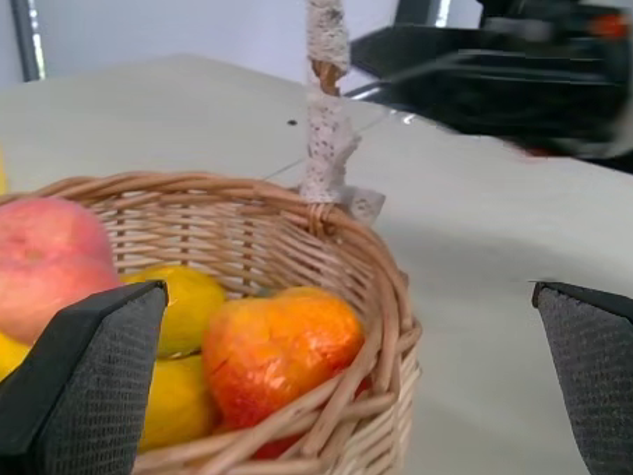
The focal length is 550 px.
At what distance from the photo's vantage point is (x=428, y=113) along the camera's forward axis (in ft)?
0.64

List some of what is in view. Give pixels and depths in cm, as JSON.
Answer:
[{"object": "fruits", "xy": [274, 351], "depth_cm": 17.3}]

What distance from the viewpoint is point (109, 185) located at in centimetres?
26.6

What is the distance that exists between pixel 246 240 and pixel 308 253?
40 mm

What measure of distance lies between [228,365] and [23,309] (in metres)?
0.08

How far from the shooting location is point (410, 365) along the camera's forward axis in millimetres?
178

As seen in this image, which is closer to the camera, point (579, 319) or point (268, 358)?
point (579, 319)

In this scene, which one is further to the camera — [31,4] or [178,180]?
[31,4]

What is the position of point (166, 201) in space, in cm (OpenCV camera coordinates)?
(-7.6, -1.8, 28.0)

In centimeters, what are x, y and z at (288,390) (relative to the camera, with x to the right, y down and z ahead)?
(-0.9, 4.7, 16.8)

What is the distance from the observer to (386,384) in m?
0.15

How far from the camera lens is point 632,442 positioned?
73 mm

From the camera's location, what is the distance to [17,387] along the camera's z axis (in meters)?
0.06

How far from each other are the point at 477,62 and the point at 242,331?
11.9cm

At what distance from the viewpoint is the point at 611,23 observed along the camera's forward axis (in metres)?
0.20

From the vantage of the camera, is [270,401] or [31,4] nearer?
[270,401]

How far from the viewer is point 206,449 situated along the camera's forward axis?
0.12m
